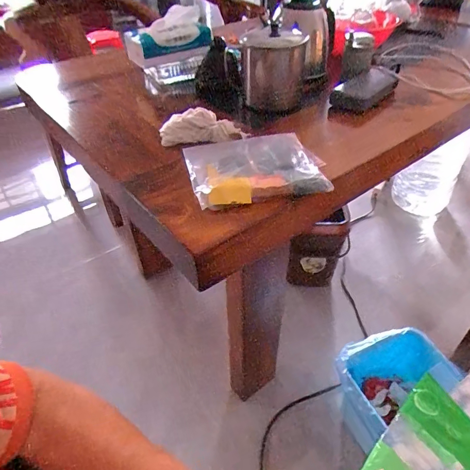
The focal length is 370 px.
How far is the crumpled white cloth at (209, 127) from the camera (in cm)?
59.2
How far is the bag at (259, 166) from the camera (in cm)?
51.8
